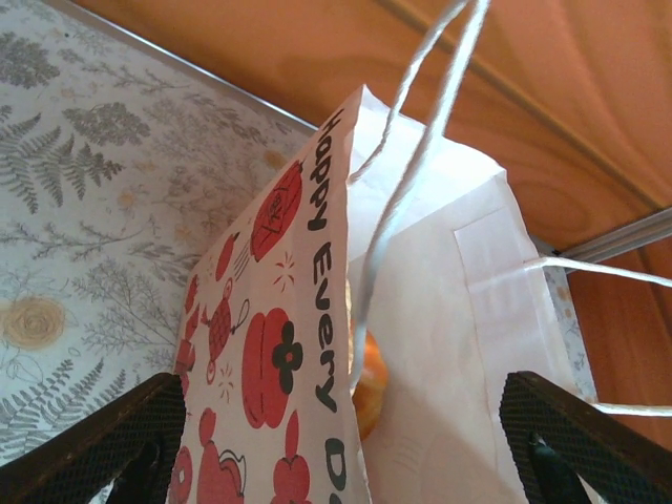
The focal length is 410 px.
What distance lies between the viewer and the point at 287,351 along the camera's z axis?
0.584 feet

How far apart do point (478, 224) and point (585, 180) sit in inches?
21.93

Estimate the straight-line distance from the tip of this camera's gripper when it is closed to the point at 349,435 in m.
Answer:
0.04

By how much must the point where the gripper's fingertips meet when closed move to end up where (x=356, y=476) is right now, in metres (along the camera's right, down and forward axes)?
(0.004, 0.032, 0.022)

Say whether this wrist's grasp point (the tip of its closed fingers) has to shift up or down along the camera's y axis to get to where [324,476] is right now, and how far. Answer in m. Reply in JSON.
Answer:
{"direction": "down", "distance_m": 0.043}

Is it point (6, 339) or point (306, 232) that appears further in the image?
point (6, 339)

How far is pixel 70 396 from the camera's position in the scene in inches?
11.78

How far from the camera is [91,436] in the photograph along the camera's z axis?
0.06 metres

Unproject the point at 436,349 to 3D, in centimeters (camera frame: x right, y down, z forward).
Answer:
(6.5, 6.4, 26.8)

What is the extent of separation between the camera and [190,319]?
12.86 inches

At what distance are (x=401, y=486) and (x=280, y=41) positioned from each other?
48.0cm

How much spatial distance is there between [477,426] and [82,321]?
299mm

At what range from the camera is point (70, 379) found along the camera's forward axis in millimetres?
303

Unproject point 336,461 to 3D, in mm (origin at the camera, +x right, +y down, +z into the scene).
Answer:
(0, 68, 131)

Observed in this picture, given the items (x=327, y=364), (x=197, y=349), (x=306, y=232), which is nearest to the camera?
(x=327, y=364)

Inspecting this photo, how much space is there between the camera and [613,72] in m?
0.52

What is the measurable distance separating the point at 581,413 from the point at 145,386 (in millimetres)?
81

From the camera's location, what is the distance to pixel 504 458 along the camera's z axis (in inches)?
8.56

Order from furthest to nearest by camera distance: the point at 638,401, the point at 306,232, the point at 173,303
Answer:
the point at 638,401
the point at 173,303
the point at 306,232

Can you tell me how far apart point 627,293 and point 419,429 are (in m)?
0.71

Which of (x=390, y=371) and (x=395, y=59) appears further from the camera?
(x=395, y=59)

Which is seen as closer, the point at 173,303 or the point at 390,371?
the point at 390,371

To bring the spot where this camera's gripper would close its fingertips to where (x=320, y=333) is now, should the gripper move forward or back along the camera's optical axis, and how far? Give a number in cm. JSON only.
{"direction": "forward", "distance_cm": 6.0}

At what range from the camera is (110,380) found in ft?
1.04

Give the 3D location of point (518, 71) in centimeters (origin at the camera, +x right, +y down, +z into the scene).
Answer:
(23.3, -23.0, 52.2)

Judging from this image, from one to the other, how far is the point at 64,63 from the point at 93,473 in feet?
1.52

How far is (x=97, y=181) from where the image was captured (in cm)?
37.3
